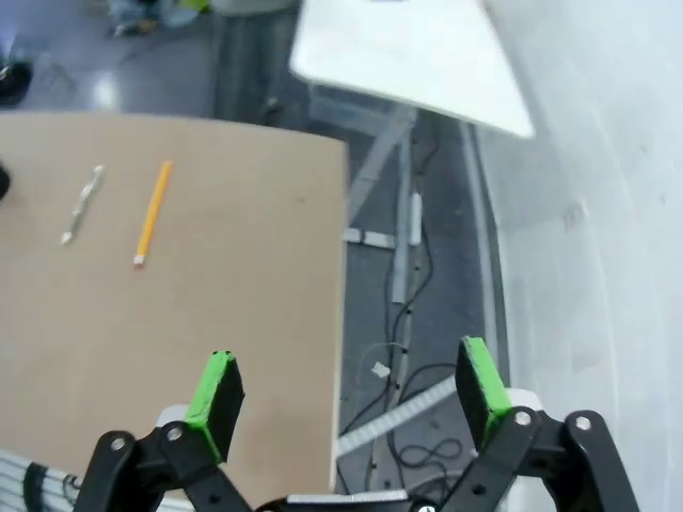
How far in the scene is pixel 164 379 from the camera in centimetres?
45.7

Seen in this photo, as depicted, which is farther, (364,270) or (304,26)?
(364,270)

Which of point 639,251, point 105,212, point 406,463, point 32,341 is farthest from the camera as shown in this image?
point 406,463

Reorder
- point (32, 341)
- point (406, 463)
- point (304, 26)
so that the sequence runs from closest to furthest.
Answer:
point (32, 341)
point (304, 26)
point (406, 463)

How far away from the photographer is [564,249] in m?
1.31

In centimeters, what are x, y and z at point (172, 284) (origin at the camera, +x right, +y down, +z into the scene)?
(-23.6, 2.8, 50.5)

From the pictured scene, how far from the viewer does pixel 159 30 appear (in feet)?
5.98

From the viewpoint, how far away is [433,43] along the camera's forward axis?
0.90 meters

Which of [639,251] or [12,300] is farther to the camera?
[639,251]

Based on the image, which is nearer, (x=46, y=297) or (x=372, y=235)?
(x=46, y=297)

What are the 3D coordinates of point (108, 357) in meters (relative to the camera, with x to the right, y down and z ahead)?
(-0.313, 0.125, 0.443)

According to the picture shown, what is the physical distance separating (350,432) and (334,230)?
104.5cm

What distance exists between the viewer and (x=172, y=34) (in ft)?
6.01

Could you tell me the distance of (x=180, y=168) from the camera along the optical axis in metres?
0.57

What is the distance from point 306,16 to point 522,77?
1252 millimetres

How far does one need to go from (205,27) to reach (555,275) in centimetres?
226.8

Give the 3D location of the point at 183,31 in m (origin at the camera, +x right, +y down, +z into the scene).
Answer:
(-0.936, -1.371, 1.858)

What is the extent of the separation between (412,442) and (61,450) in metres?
1.32

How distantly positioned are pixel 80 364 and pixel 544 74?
6.124 ft

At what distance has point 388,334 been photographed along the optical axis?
1.57m

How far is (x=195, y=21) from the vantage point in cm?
190.9

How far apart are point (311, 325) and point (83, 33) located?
8.055ft

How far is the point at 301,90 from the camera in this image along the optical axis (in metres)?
1.88
